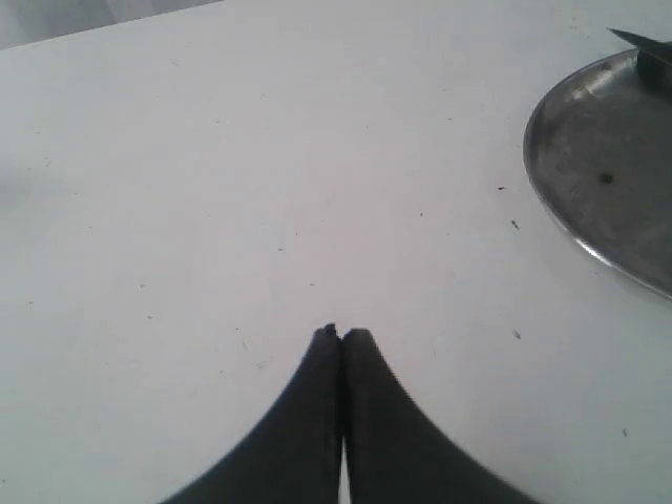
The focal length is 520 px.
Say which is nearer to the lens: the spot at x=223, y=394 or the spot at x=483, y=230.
the spot at x=223, y=394
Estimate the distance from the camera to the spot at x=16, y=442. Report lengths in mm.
251 mm
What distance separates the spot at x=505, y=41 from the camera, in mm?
462 mm
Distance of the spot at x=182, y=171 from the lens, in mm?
396 mm
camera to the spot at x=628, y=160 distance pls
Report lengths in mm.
318 mm
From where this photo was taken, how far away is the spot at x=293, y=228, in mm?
330 mm
